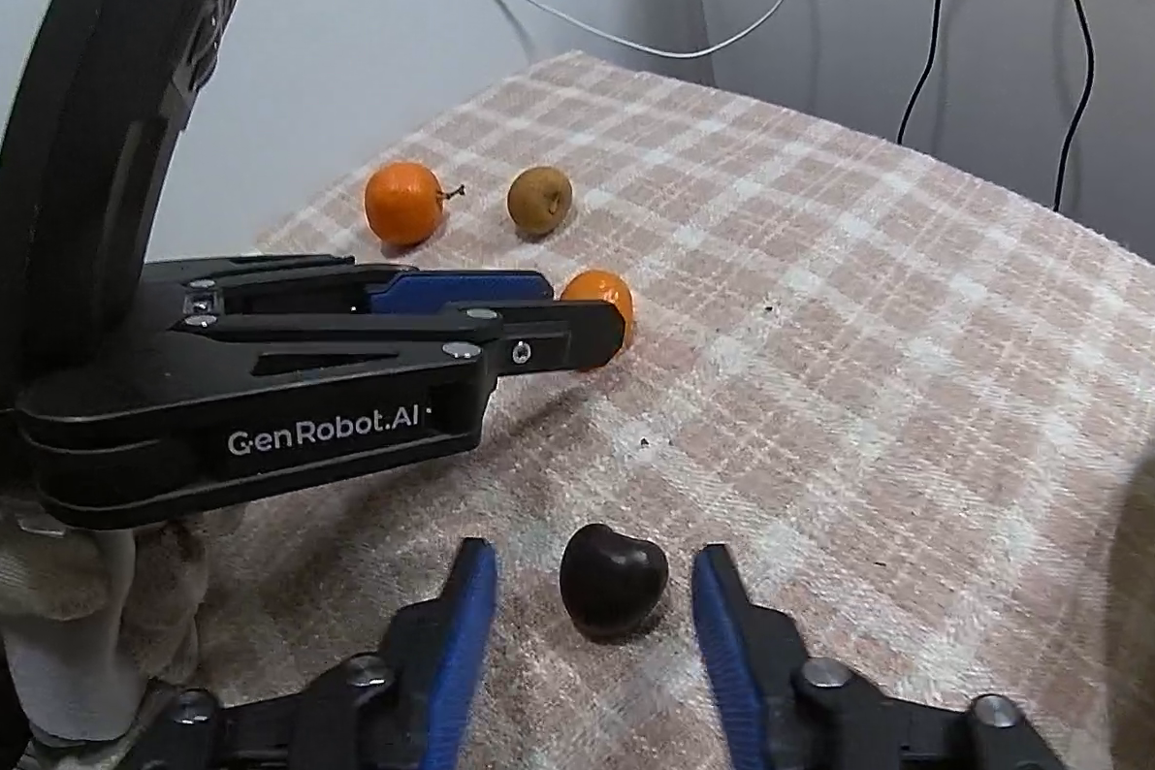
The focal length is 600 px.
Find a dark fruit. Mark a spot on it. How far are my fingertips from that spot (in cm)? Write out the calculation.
Where the fingertips would meet: at (593, 572), depth ~ 12.9 cm
Dark fruit: at (612, 575), depth ~ 12.1 cm
Ahead = object depth - fingertip depth = 12.1 - 12.9 = -0.8 cm
Right of the fingertips ~ 0.4 cm
Down from the fingertips ~ -0.2 cm
Distance = sqrt(ahead**2 + right**2 + down**2) = sqrt((-0.8)**2 + 0.4**2 + (-0.2)**2) = 0.9 cm
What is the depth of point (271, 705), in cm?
7.2
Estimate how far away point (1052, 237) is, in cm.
17.4
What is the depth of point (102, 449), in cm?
6.4
